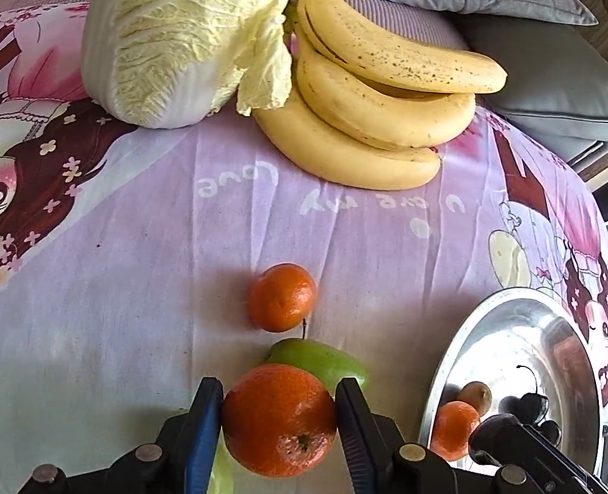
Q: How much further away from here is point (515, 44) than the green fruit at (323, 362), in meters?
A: 0.228 m
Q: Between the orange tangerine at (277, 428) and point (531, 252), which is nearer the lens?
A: the orange tangerine at (277, 428)
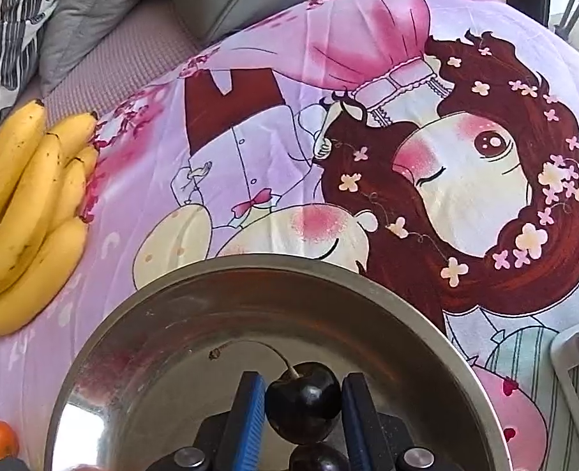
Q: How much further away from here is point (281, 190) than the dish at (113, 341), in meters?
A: 0.038 m
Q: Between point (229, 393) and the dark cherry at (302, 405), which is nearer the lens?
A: the dark cherry at (302, 405)
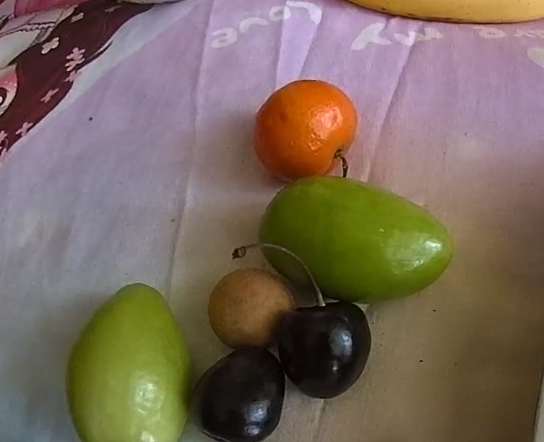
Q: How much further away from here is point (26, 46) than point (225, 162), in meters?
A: 0.086 m
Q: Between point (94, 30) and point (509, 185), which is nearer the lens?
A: point (509, 185)
